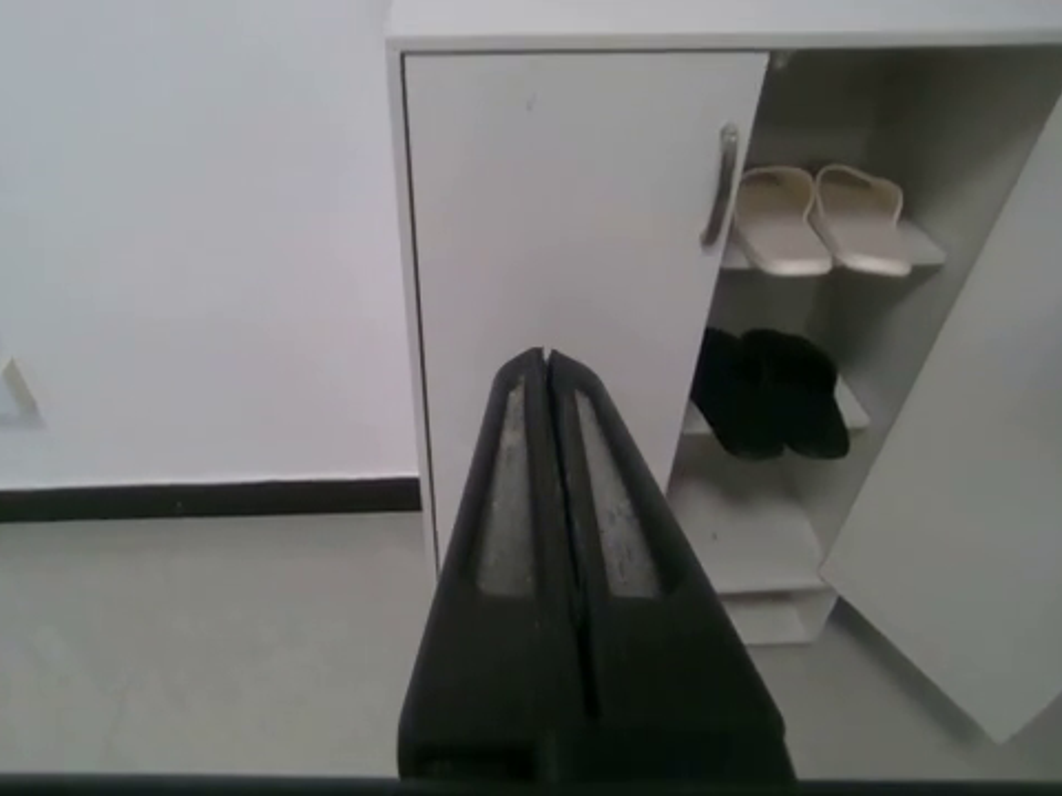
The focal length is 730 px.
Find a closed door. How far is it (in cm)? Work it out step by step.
Location: (569, 264)
Endpoints: (421, 307), (709, 303)
Size in pixels = √((709 - 421)² + (307 - 303)²) = 288 px
True size ≈ 23.1 cm
Depth = focal length × true size / size in pixels = 730 × 23.1 / 288 = 58.6 cm
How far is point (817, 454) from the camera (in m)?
0.742
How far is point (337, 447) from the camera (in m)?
1.034
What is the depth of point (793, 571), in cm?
89.1
